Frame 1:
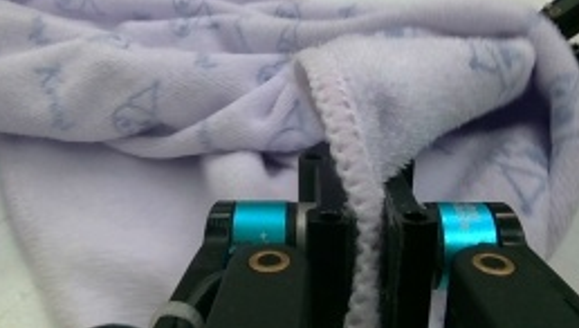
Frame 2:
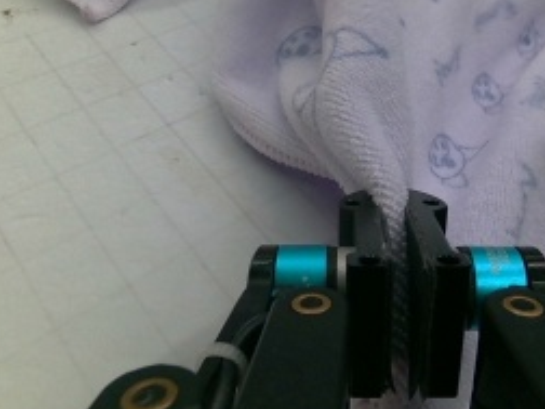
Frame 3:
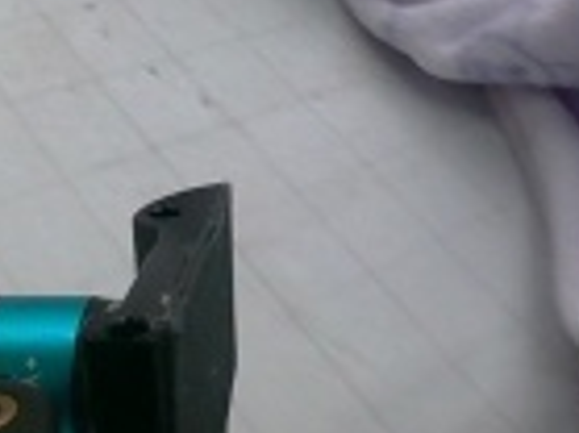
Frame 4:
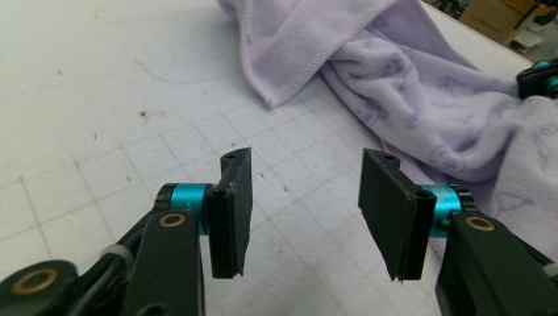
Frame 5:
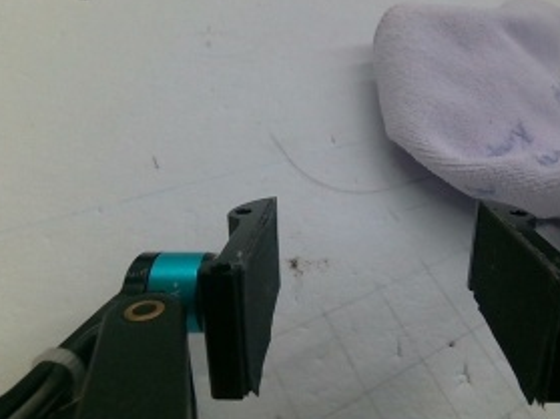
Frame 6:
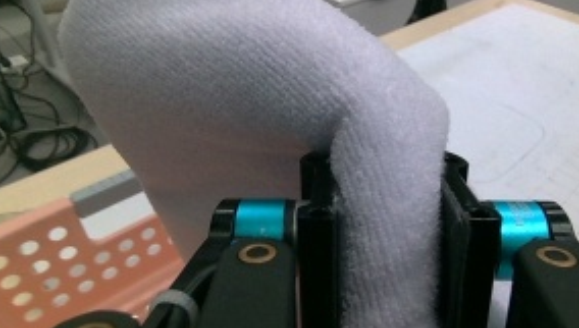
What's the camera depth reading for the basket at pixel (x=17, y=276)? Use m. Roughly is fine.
around 0.26 m
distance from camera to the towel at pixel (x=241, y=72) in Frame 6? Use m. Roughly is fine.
around 0.09 m
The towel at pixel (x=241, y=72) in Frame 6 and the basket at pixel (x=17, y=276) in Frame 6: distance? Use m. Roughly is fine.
around 0.24 m
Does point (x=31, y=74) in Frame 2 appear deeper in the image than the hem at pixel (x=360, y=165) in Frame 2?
yes
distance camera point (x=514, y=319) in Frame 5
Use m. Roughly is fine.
around 0.08 m
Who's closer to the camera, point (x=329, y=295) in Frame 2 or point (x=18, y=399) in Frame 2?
point (x=329, y=295) in Frame 2
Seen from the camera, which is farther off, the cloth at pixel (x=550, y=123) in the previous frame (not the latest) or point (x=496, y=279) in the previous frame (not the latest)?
the cloth at pixel (x=550, y=123) in the previous frame (not the latest)
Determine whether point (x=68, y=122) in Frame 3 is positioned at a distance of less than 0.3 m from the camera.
yes
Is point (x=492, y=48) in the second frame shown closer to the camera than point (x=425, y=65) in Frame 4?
yes
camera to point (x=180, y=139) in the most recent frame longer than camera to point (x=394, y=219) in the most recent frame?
yes
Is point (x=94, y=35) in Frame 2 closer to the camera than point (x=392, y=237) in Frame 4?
no
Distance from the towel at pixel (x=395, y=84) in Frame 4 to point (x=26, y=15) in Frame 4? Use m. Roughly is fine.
around 0.25 m
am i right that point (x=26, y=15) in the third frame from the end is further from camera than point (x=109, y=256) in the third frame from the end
yes
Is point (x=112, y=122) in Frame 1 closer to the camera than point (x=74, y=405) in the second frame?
no
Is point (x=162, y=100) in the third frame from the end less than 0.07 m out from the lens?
no
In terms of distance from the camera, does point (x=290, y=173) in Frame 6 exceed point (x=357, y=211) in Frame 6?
yes
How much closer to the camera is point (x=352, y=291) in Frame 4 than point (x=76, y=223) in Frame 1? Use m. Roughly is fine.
0.05 m
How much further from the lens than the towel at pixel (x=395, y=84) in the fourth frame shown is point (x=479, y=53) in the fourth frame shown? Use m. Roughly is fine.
around 0.19 m
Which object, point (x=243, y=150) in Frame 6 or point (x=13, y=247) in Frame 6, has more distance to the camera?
point (x=13, y=247) in Frame 6
